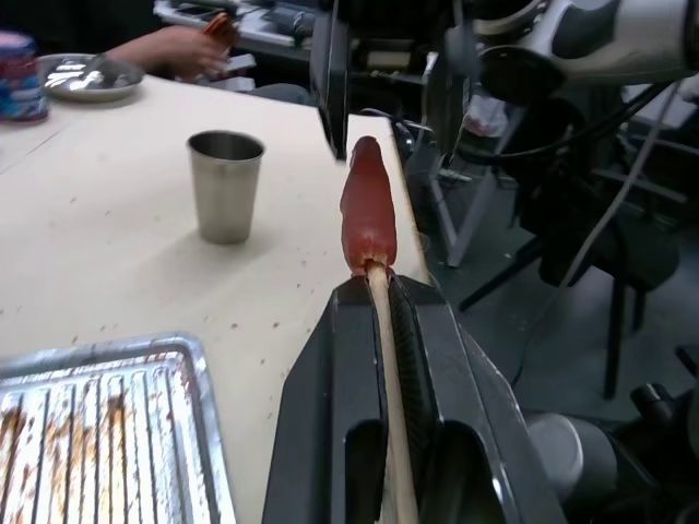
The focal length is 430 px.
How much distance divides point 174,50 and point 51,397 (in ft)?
2.534

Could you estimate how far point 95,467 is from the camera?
211 mm

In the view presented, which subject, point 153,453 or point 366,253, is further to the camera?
point 153,453

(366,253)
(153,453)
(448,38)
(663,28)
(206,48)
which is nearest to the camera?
(366,253)

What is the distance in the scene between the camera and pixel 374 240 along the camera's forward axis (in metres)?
0.114

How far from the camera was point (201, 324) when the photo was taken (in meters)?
0.304

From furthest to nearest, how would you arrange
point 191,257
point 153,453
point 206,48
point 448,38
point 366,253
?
point 206,48 > point 191,257 > point 153,453 > point 448,38 > point 366,253

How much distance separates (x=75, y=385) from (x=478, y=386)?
0.254 m

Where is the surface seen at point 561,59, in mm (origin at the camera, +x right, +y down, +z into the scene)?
(157, -151, 313)

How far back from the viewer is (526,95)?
0.347 m

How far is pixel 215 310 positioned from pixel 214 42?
73.6 centimetres

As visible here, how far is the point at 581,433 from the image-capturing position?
39.2cm

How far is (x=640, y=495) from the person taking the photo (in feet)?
1.128

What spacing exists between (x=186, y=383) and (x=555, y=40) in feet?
1.132

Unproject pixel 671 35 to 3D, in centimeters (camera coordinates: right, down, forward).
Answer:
(20.2, -14.4, 26.6)

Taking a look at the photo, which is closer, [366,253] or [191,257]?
[366,253]

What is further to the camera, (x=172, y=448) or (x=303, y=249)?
(x=303, y=249)

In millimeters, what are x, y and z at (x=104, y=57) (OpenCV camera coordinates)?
(-385, -328, 672)

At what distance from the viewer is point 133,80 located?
0.652m

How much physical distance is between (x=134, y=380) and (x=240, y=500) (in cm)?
9.6

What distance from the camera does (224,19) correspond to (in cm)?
85.3

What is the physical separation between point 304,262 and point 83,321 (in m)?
0.178

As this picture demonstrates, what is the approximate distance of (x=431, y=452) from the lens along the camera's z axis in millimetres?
61
